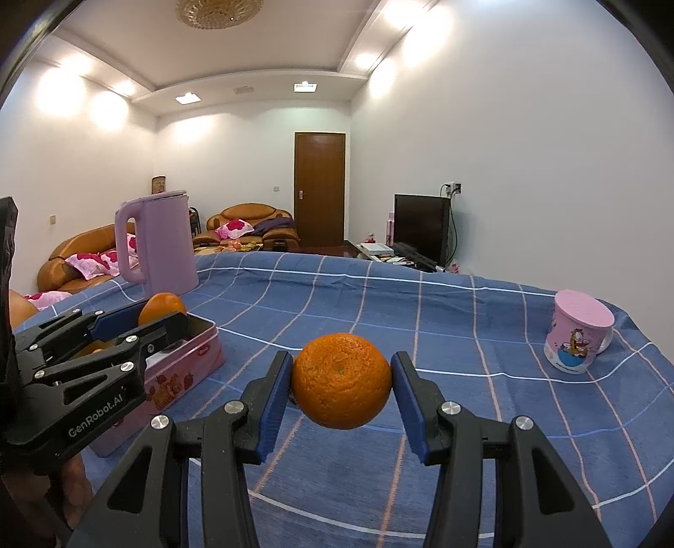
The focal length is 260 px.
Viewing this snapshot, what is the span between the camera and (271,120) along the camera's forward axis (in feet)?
11.751

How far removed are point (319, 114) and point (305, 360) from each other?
4736mm

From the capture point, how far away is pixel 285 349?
304 mm

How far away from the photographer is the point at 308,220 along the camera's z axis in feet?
14.151

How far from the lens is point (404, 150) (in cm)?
214.3

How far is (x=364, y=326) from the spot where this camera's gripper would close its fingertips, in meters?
0.236

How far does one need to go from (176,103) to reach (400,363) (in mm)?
4966

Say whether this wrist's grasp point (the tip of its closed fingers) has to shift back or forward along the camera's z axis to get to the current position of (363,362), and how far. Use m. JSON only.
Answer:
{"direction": "back", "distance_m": 0.024}

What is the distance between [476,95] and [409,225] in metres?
1.103

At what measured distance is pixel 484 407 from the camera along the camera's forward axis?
199 mm

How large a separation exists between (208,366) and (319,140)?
4.488 metres

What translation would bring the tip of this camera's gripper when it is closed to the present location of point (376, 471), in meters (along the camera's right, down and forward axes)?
(0.025, 0.094, 0.023)

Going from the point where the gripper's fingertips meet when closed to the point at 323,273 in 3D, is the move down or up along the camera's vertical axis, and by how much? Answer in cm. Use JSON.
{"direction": "up", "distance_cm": 6.5}

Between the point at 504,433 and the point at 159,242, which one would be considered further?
the point at 159,242

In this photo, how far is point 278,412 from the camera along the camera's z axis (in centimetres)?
8.5

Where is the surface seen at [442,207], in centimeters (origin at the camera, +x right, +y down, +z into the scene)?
(63.3, -51.2, 145.4)

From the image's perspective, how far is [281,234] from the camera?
3.285 metres

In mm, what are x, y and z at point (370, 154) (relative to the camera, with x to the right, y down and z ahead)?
(402, -1758, 3030)

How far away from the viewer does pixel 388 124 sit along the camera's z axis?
2.383m

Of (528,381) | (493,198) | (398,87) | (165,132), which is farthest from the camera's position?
(165,132)

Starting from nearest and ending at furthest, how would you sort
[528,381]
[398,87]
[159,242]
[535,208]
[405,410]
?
[405,410] → [528,381] → [159,242] → [535,208] → [398,87]

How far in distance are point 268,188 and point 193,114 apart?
2097 mm

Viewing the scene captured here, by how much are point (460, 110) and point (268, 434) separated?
1.882 metres

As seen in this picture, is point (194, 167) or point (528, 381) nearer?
point (528, 381)

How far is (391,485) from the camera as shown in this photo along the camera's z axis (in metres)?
0.140

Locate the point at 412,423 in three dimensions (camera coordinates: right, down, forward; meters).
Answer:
(0.024, 0.044, 0.076)

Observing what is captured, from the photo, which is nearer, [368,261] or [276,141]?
[368,261]
